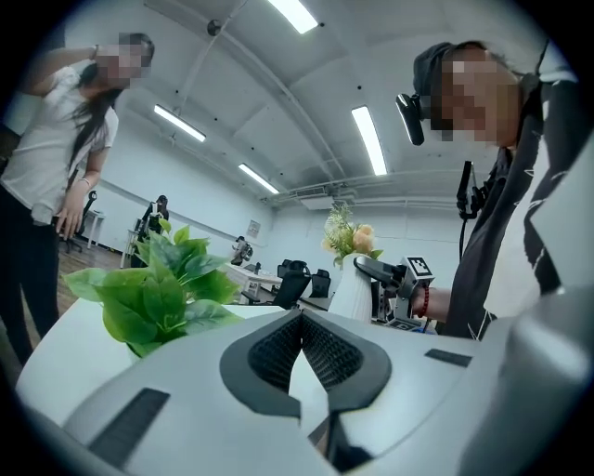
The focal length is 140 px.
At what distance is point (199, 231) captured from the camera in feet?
11.61

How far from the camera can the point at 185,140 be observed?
2589 millimetres

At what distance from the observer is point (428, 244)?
95.72 inches

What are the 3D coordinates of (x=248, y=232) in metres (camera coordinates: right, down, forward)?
(-1.791, -0.235, 4.771)

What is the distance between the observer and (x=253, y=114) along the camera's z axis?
2.19m

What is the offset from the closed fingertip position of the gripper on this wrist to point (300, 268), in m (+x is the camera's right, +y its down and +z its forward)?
(0.005, 0.261, 1.406)

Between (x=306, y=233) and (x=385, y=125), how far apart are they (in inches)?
134.73

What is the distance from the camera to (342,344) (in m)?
0.07

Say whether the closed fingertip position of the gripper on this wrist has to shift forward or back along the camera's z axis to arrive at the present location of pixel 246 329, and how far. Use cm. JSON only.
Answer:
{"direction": "back", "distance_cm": 3.6}

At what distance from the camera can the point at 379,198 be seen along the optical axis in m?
2.85

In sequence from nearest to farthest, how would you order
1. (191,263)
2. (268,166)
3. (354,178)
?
(191,263)
(354,178)
(268,166)

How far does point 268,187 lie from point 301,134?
63.19 inches

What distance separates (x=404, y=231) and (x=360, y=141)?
2200 mm

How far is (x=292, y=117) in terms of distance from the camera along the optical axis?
209.0cm

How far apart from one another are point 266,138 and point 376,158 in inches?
94.32

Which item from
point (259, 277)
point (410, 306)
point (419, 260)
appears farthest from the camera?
point (259, 277)

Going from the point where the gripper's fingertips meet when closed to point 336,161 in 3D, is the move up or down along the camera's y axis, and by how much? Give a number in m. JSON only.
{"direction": "up", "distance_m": 1.769}

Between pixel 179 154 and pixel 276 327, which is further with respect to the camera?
pixel 179 154

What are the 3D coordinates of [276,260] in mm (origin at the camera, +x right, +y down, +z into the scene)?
(-793, 734, 4766)

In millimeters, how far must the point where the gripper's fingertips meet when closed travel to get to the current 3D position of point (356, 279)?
206

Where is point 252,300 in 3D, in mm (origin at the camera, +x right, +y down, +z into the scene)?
(-454, 603, 1279)

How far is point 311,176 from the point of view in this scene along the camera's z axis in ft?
12.18

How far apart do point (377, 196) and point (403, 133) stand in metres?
1.54

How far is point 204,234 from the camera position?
3.68 m

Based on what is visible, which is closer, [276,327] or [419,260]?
[276,327]

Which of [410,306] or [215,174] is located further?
[215,174]

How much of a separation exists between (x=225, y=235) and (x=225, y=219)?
1.653 ft
